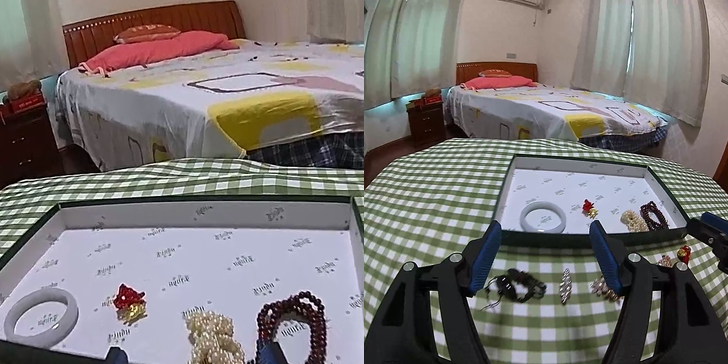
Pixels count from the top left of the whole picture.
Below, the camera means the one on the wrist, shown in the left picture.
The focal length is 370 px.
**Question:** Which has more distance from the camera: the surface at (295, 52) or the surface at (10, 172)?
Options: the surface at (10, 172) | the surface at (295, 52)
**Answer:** the surface at (10, 172)

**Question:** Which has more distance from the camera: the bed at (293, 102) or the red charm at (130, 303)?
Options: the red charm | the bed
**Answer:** the bed

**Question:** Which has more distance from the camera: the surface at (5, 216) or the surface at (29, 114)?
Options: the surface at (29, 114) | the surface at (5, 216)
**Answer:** the surface at (29, 114)

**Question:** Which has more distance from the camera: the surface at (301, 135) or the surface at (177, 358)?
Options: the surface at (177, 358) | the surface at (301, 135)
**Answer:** the surface at (301, 135)

